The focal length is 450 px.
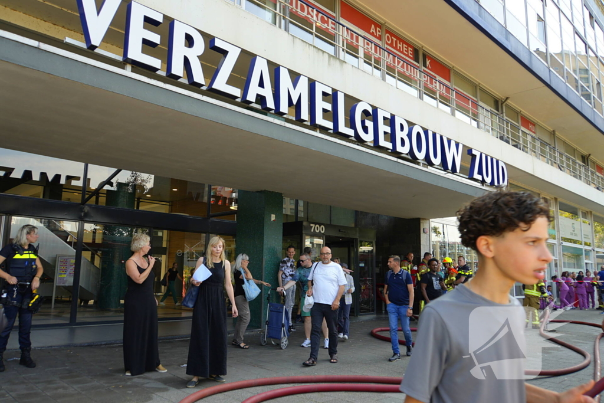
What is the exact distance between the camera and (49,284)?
1038cm

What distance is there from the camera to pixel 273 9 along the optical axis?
385 inches

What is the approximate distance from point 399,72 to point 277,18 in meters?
5.44

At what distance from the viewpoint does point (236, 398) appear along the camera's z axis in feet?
17.2

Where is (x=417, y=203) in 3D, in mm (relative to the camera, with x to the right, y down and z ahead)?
(3597, 55, 13836)

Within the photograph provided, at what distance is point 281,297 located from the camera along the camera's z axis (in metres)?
10.2

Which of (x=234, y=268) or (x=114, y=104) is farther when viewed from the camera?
(x=234, y=268)

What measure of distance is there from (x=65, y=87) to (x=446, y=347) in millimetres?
5688

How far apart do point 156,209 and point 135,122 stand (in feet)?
18.3

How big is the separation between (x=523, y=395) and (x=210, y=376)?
509cm

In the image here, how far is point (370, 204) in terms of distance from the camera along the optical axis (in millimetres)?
14016

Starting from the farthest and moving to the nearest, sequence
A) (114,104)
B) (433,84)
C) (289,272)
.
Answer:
(433,84) > (289,272) > (114,104)

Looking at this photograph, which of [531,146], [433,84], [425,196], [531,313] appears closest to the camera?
[531,313]

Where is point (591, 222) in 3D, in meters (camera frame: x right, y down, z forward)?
(17.72, 1.30, 27.31)

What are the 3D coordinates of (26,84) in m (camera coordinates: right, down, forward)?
(-3.41, -1.45, 5.53)

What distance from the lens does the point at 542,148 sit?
2000cm

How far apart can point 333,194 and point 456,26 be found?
22.7 ft

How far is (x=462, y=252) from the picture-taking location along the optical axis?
1872 cm

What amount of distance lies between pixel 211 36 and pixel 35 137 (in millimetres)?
3475

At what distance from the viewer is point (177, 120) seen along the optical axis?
6703 millimetres

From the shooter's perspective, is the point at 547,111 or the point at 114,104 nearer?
the point at 114,104

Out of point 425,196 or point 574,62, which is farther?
point 574,62

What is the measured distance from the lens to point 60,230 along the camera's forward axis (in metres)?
10.6
